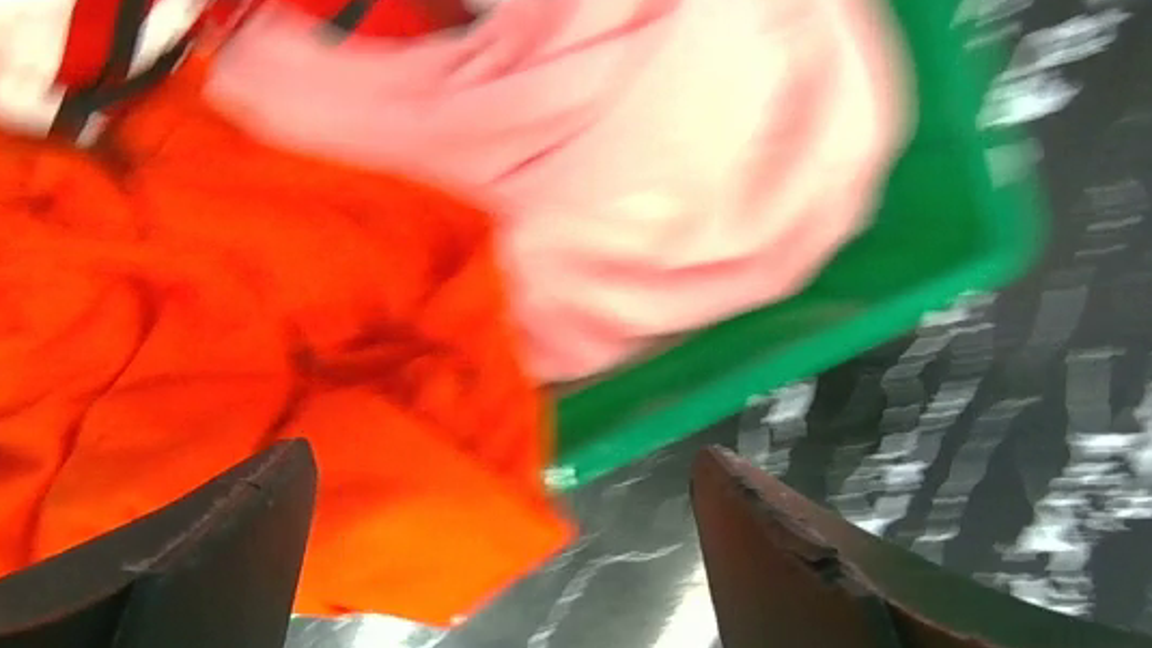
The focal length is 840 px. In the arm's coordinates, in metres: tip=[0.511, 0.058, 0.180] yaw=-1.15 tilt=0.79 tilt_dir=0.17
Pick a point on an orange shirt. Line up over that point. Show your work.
Orange shirt: pixel (145, 326)
Spot straight below the gripper: (434, 394)
Gap right in the image ≈ -0.078 m
Gap up in the image ≈ 0.016 m
Image right, in the arm's axes = (cos(yaw), sin(yaw)) = (cos(-1.15), sin(-1.15)) = (0.408, -0.913)
Image up, in the arm's axes = (-sin(yaw), cos(yaw)) = (0.913, 0.408)
Move = gap right × image right + gap up × image up = -0.078 × (0.408, -0.913) + 0.016 × (0.913, 0.408) = (-0.017, 0.078) m
Target = tip + move = (0.511, 0.058) + (-0.017, 0.078) = (0.494, 0.136) m
Length of the move = √((-0.017)² + 0.078²) = 0.080 m
Lined up before the move (within 0.02 m)? 0.080 ≥ 0.02, so no
